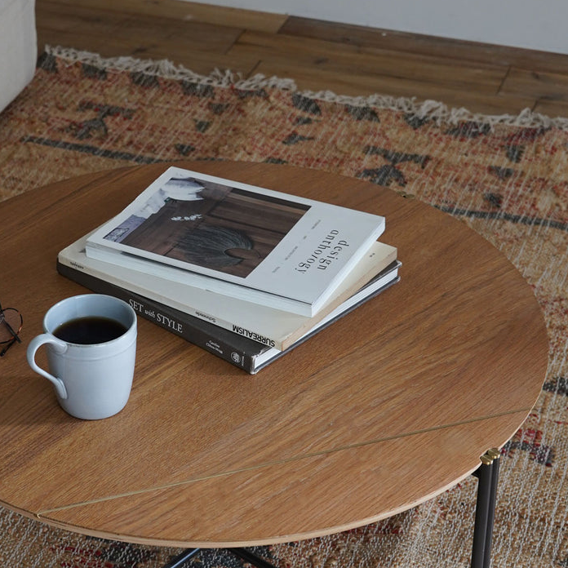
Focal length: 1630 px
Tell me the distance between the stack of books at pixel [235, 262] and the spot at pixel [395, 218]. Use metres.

0.27

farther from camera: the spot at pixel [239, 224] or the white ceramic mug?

spot at pixel [239, 224]

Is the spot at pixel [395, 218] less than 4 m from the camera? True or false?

True.

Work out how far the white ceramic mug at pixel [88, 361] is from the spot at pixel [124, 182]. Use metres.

0.50

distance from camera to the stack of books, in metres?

1.75

